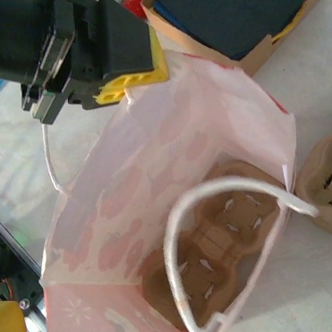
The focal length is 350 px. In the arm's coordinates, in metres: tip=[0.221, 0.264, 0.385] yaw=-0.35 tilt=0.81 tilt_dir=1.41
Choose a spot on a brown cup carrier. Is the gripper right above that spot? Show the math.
Brown cup carrier: at (219, 239)
Going straight down, the gripper lands at: (258, 310)
Error right in the image ≈ -0.040 m
Error up in the image ≈ 0.086 m
Image right, in the arm's axes = (cos(yaw), sin(yaw)) = (cos(-0.35), sin(-0.35)) = (0.939, -0.343)
Image up, in the arm's axes = (-sin(yaw), cos(yaw)) = (0.343, 0.939)
Move = error right × image right + error up × image up = -0.040 × (0.939, -0.343) + 0.086 × (0.343, 0.939) = (-0.008, 0.094) m
Goal = tip + move = (0.221, 0.264) + (-0.008, 0.094) = (0.213, 0.358) m
Length of the move = √((-0.008)² + 0.094²) = 0.094 m
Lined up (within 0.02 m)? 0.094 ≥ 0.02, so no
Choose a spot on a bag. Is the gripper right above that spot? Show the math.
Bag: at (134, 194)
Going straight down, the gripper lands at: (258, 310)
Error right in the image ≈ -0.099 m
Error up in the image ≈ 0.104 m
Image right, in the arm's axes = (cos(yaw), sin(yaw)) = (cos(-0.35), sin(-0.35)) = (0.939, -0.343)
Image up, in the arm's axes = (-sin(yaw), cos(yaw)) = (0.343, 0.939)
Move = error right × image right + error up × image up = -0.099 × (0.939, -0.343) + 0.104 × (0.343, 0.939) = (-0.057, 0.132) m
Goal = tip + move = (0.221, 0.264) + (-0.057, 0.132) = (0.164, 0.396) m
Length of the move = √((-0.057)² + 0.132²) = 0.144 m
Lined up (within 0.02 m)? 0.144 ≥ 0.02, so no
